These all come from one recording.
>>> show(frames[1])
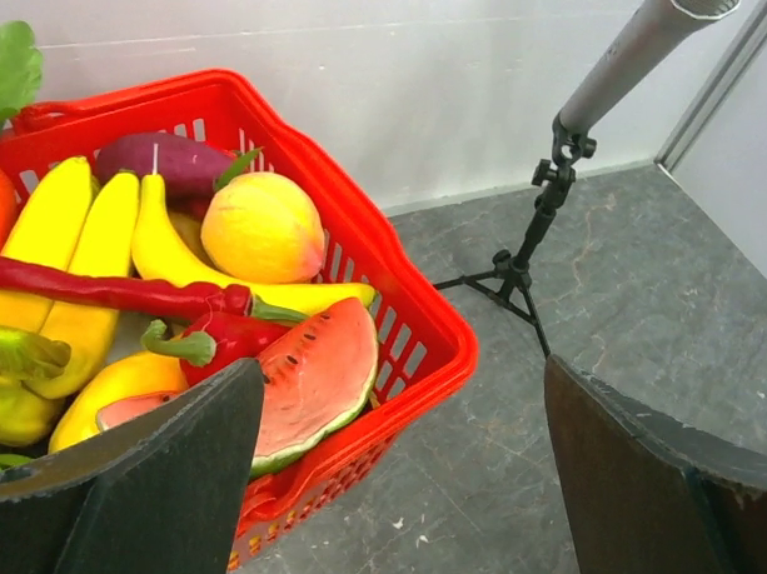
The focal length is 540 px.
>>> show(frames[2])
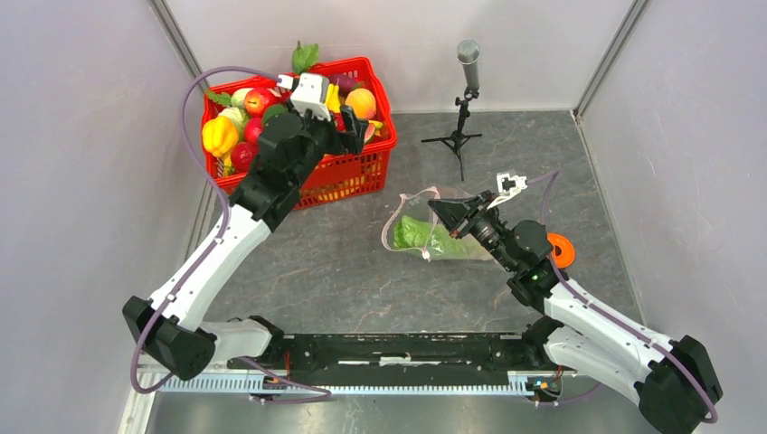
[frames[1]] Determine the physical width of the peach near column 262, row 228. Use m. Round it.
approx. 0.08 m
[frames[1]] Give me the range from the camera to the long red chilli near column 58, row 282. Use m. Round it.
approx. 0.30 m
